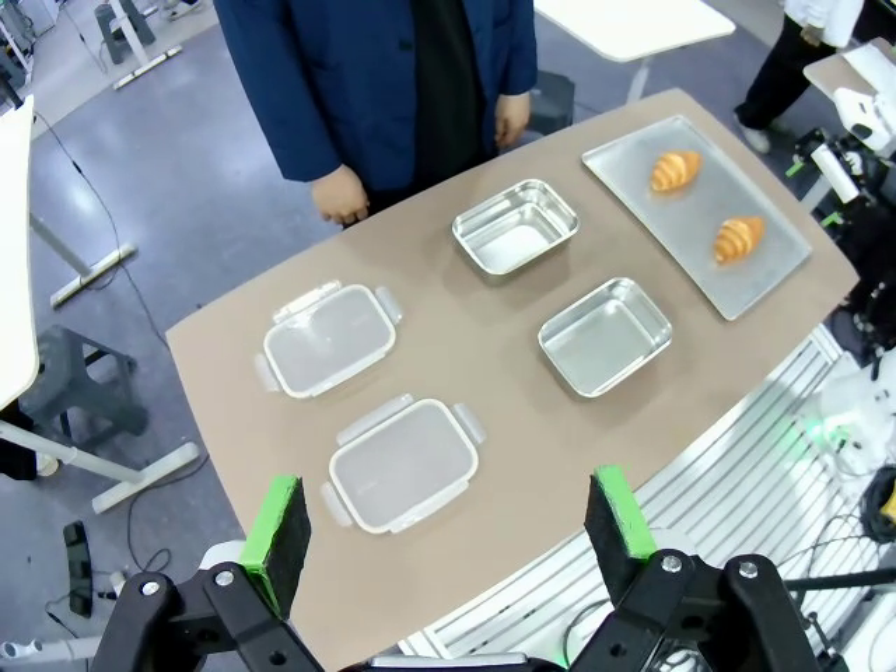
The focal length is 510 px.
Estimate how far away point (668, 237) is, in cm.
82.8
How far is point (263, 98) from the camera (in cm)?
59.8
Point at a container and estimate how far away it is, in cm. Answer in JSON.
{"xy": [409, 458], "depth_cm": 68.5}
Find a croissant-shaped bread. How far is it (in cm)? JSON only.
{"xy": [676, 168], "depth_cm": 83.7}
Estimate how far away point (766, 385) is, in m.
0.86
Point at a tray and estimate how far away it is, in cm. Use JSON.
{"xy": [686, 217], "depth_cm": 84.5}
